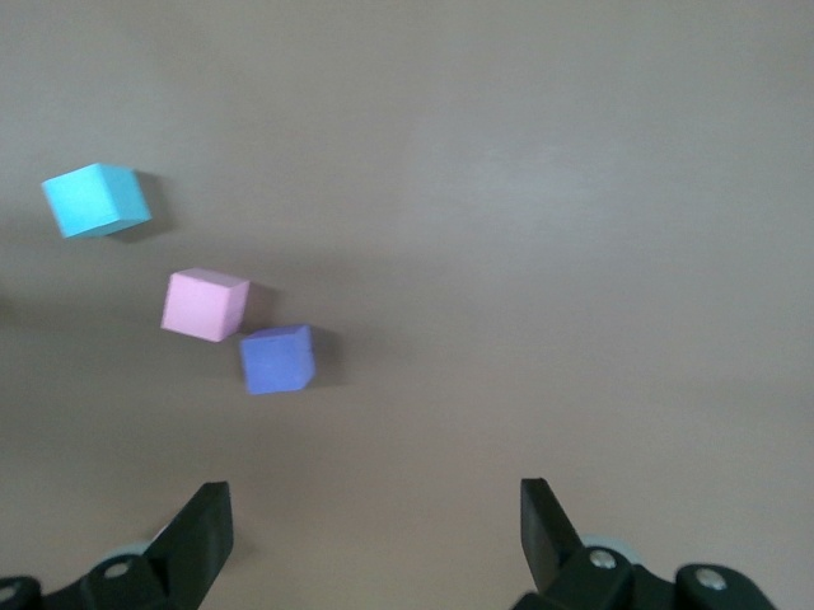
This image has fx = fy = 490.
- For alignment with the pink block, how should the TCP move sideways and vertically in the tool frame, in centimetres?
= left by 19.7, up by 2.2
- Can you tell how far the pink block is from the camera, in centimetres? Number only.
= 50.6
